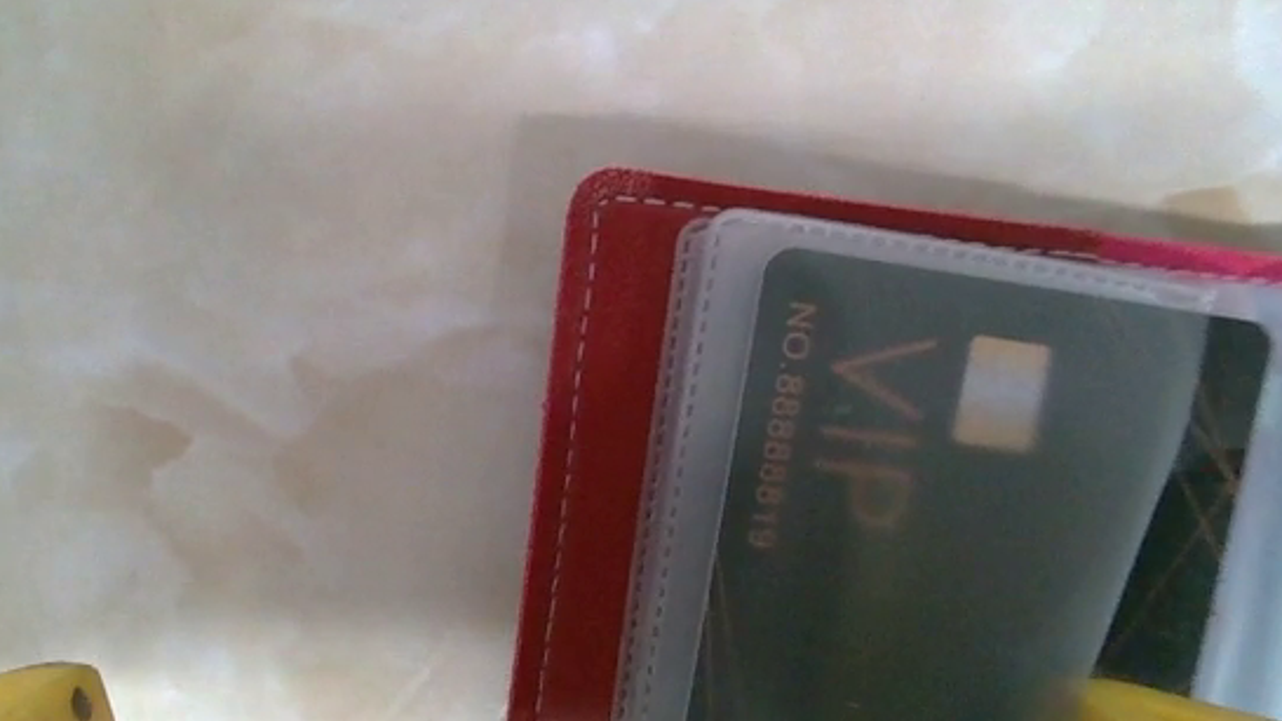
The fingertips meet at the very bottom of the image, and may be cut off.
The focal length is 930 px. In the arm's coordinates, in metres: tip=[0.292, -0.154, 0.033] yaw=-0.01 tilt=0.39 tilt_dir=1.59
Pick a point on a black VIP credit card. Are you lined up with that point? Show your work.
Black VIP credit card: pixel (933, 562)
Spot straight below the gripper: (573, 691)
Offset right in the image ≈ 0.036 m
Offset up in the image ≈ 0.016 m
Image right, in the arm's axes = (cos(yaw), sin(yaw)) = (cos(-0.01), sin(-0.01)) = (1.000, -0.010)
Image up, in the arm's axes = (-sin(yaw), cos(yaw)) = (0.010, 1.000)
Move = offset right · image right + offset up · image up = 0.036 · (1.000, -0.010) + 0.016 · (0.010, 1.000) = (0.036, 0.016) m
Goal = tip + move = (0.292, -0.154) + (0.036, 0.016) = (0.328, -0.138) m
Length of the move = √(0.036² + 0.016²) = 0.039 m
Lined up (within 0.02 m)? 0.039 ≥ 0.02, so no
